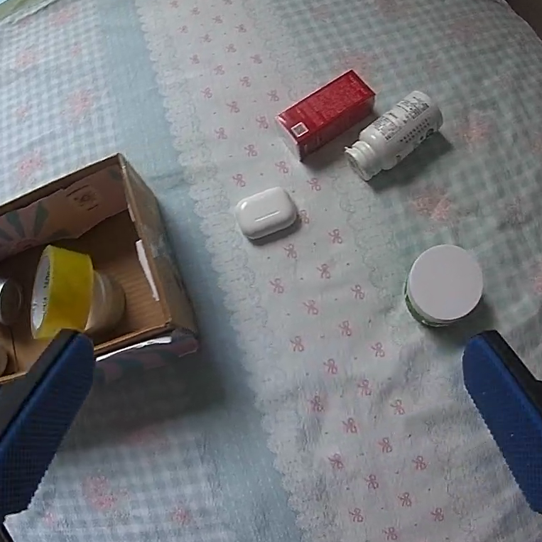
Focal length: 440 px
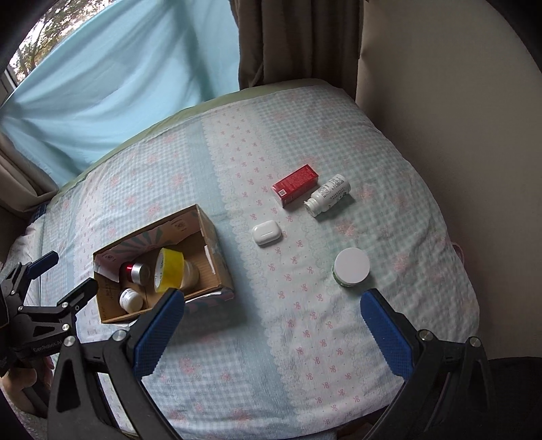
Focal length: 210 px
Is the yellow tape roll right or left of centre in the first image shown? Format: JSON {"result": "left"}
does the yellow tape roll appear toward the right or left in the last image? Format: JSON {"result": "left"}
